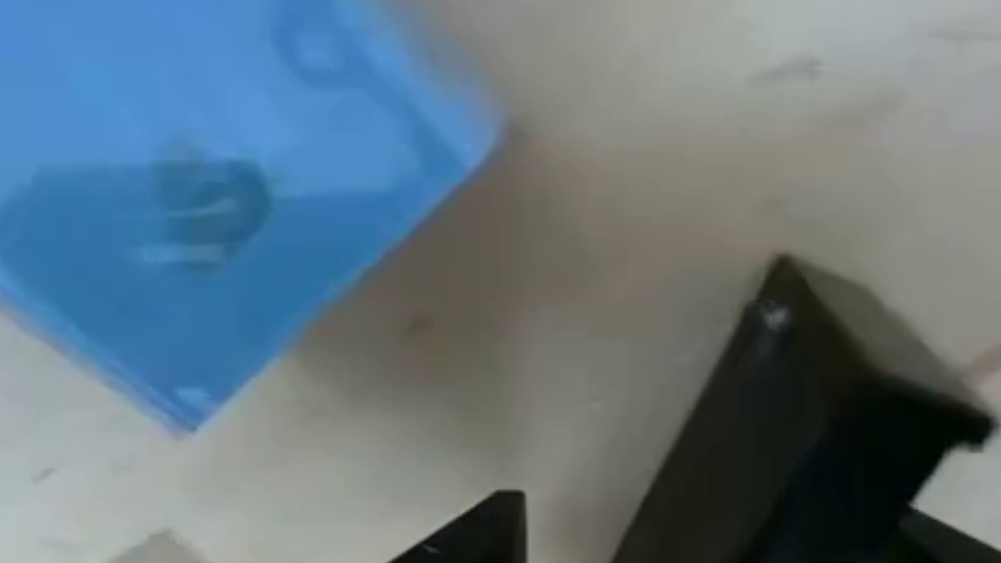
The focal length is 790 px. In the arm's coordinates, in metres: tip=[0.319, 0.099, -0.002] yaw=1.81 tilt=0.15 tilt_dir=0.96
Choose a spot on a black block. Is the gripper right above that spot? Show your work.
Black block: pixel (775, 537)
Going straight down, the gripper lands at: (693, 528)
Error right in the picture ≈ 0.005 m
Error up in the picture ≈ 0.013 m
Picture right, in the arm's axes = (cos(yaw), sin(yaw)) = (cos(1.81), sin(1.81)) = (-0.237, 0.972)
Picture up, in the arm's axes = (-sin(yaw), cos(yaw)) = (-0.972, -0.237)
Move = error right · picture right + error up · picture up = 0.005 · (-0.237, 0.972) + 0.013 · (-0.972, -0.237) = (-0.014, 0.002) m
New position = tip + move = (0.319, 0.099) + (-0.014, 0.002) = (0.305, 0.101) m
Distance to move = √((-0.014)² + 0.002²) = 0.014 m
Lined up (within 0.02 m)? 0.014 < 0.02, so yes
